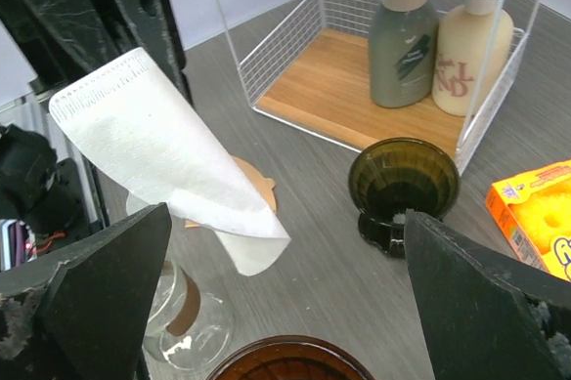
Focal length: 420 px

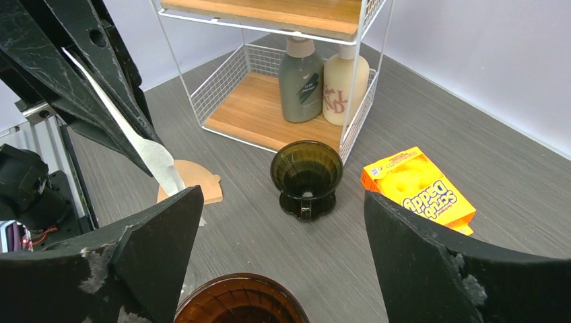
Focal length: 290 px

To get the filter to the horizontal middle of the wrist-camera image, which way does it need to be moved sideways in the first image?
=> right
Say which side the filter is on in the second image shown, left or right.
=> left
